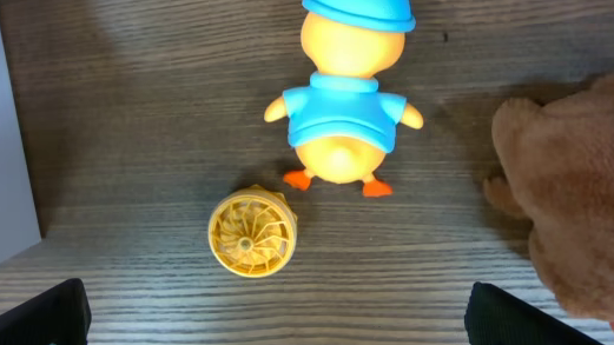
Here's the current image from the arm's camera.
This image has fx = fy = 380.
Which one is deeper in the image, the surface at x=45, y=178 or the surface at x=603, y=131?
the surface at x=45, y=178
